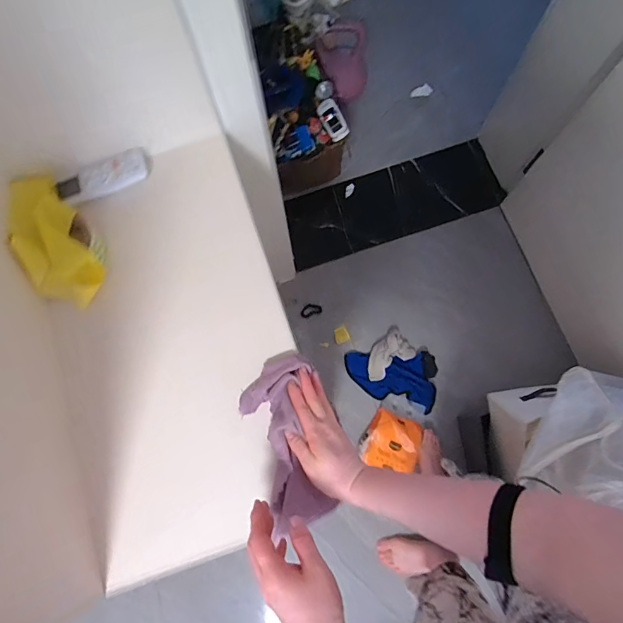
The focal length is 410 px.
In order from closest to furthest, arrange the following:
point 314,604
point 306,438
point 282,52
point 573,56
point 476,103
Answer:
point 314,604 < point 306,438 < point 573,56 < point 282,52 < point 476,103

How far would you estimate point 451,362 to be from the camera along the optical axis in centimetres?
139.8

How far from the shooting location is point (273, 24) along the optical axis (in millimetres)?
1230

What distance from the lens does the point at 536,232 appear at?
1463 mm

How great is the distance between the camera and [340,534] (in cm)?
128.0

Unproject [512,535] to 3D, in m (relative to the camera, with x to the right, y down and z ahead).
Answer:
(0.179, 0.200, 0.366)

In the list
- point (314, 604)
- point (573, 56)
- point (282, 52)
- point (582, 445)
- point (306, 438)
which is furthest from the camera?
point (282, 52)

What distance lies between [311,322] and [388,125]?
3.058 ft

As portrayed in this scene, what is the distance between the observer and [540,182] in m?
1.367

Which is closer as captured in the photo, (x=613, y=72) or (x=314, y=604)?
(x=314, y=604)

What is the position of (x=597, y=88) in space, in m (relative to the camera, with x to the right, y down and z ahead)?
(0.724, -0.565, 1.039)

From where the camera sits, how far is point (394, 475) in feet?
1.548

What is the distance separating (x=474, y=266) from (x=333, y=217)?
21.24 inches

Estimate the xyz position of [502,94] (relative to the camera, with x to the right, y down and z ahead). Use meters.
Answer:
(0.631, -0.719, 1.359)

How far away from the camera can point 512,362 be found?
1355mm

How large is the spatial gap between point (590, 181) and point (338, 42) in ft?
3.336

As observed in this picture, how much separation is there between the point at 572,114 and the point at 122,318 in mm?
1283

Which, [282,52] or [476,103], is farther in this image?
[476,103]

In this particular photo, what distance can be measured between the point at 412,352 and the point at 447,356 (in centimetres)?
13.7

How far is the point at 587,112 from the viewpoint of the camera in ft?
3.619

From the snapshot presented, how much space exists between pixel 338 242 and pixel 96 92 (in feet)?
3.432

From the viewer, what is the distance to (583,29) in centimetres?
101.9

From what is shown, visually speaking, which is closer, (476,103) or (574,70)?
(574,70)
